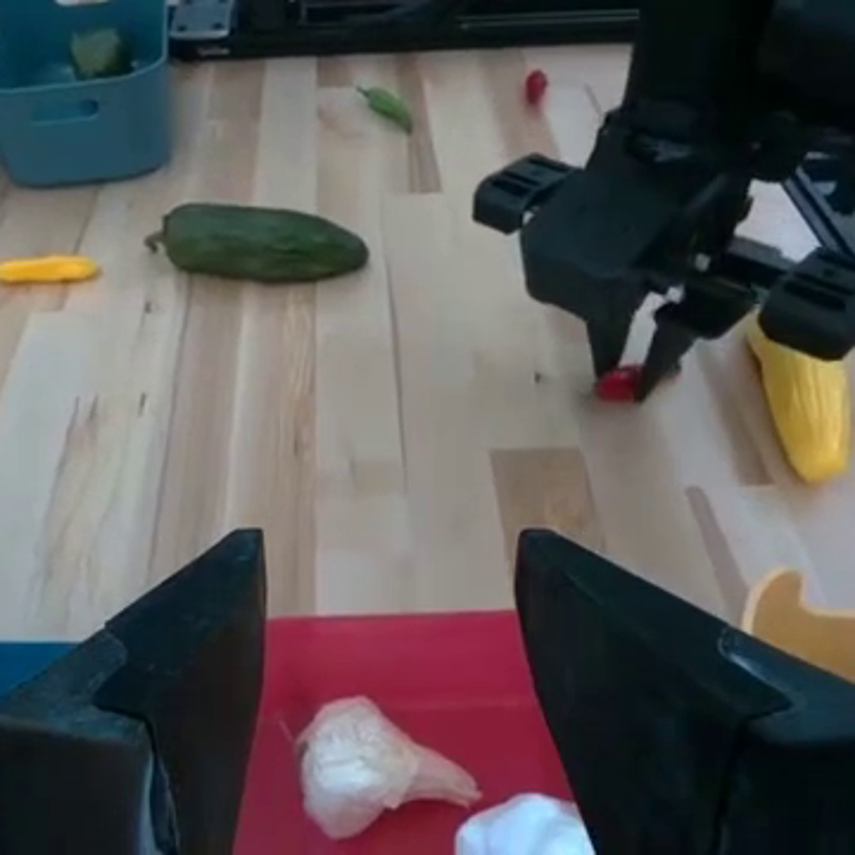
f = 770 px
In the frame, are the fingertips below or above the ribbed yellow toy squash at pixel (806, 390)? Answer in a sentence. The fingertips appear below the ribbed yellow toy squash at pixel (806, 390) in the frame.
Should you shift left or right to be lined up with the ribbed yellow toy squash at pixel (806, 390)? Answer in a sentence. Measured against the claw, the ribbed yellow toy squash at pixel (806, 390) lies right.
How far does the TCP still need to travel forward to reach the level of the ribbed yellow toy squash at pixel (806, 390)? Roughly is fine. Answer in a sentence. The forward offset of the ribbed yellow toy squash at pixel (806, 390) from the gripper's fingertips along the approach axis is 26 centimeters.
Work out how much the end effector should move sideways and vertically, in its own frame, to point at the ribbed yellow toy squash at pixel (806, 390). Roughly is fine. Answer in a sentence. Aligning the claw with the ribbed yellow toy squash at pixel (806, 390) in the tool frame takes 22 centimeters right and 5 centimeters down.
